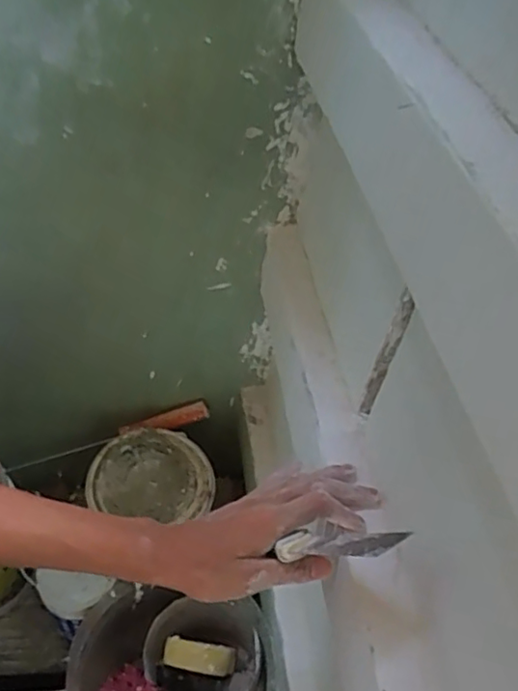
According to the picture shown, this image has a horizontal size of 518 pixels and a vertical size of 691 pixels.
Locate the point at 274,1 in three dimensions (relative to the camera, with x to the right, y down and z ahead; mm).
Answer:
(12, -296, 562)

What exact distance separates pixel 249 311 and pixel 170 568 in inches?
16.75

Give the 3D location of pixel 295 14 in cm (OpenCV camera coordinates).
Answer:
(3.0, -28.3, 56.1)

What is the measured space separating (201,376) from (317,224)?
0.282m

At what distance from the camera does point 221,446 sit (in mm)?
956

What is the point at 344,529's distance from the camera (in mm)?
451

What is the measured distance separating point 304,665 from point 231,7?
0.643 metres

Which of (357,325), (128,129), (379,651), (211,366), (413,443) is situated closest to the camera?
(379,651)

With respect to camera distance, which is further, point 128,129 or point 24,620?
point 24,620

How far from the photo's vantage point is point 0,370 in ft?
2.711

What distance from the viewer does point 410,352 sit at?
48.9 centimetres

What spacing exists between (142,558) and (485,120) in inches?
13.72

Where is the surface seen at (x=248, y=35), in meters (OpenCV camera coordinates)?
(-0.011, -0.277, 0.579)

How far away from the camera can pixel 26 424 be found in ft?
2.974

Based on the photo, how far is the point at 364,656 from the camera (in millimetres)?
406

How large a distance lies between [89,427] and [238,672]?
412 mm

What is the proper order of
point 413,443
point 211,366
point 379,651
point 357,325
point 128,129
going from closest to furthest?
point 379,651 < point 413,443 < point 128,129 < point 357,325 < point 211,366

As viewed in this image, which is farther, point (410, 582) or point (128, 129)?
point (128, 129)

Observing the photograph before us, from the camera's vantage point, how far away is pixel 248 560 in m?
0.433

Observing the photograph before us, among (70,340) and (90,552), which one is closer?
(90,552)

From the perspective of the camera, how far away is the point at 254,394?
92.6cm

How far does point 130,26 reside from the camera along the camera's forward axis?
557 mm
